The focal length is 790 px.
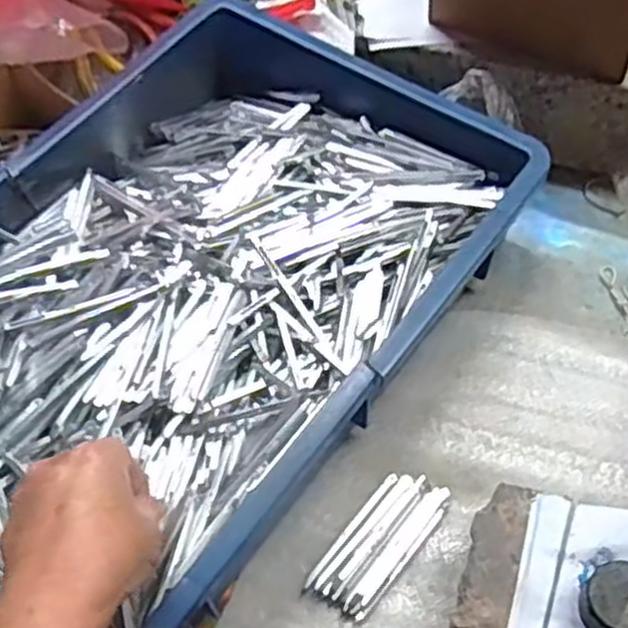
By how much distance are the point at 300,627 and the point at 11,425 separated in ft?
0.656

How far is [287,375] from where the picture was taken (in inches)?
19.08

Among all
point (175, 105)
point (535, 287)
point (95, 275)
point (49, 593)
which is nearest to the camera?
point (49, 593)

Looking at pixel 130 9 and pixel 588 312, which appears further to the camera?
pixel 130 9

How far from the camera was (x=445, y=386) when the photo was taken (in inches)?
19.98

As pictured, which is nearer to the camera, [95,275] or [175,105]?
[95,275]

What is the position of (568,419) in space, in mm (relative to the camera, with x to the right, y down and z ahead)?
(161, 67, 482)

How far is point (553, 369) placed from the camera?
1.653ft

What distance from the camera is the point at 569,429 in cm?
47.8

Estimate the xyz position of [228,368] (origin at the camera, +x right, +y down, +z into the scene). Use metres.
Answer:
(-0.052, 0.036, 0.496)

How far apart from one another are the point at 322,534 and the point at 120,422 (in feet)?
0.440

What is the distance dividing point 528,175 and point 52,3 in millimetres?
373

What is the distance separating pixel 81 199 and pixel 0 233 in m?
0.056

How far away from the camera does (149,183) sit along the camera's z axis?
57.2 centimetres

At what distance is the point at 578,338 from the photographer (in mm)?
519

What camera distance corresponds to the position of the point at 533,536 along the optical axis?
1.328 ft

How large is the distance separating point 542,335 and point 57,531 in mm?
333

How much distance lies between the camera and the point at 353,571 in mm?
434

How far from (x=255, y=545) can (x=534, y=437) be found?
185 millimetres

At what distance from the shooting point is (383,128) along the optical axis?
0.592m

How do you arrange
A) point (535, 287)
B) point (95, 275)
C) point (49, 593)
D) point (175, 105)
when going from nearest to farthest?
point (49, 593) < point (95, 275) < point (535, 287) < point (175, 105)

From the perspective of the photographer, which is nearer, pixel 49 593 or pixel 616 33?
pixel 49 593

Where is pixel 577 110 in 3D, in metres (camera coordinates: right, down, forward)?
(0.190, -0.141, 0.585)
